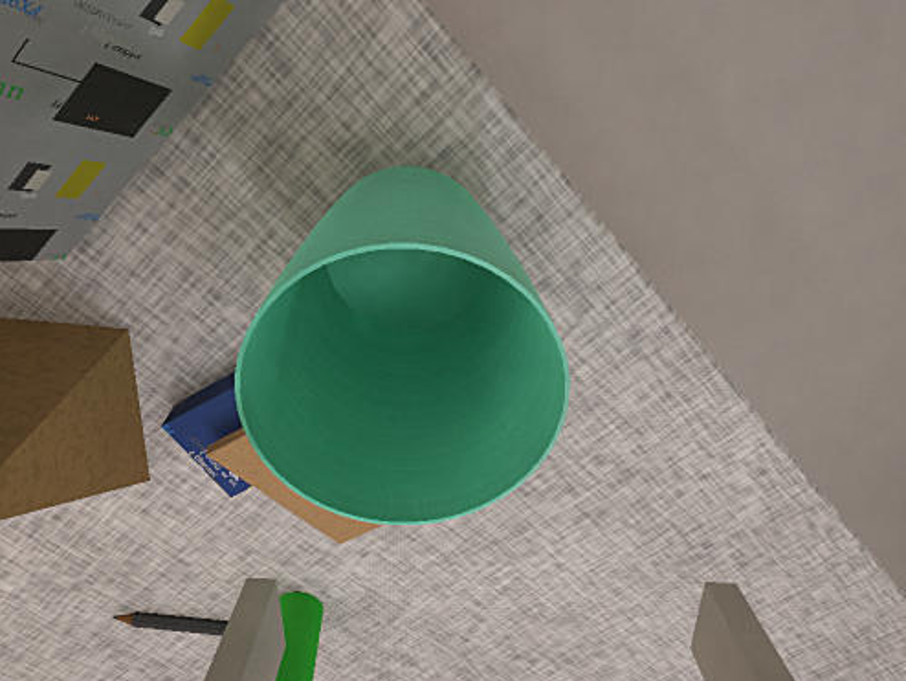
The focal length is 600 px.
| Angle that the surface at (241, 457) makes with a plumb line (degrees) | 74 |
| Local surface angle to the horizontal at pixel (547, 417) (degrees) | 89 |
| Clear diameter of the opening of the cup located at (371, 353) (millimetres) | 80 |
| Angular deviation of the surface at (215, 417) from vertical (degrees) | 90 |
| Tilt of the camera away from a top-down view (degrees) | 28 |
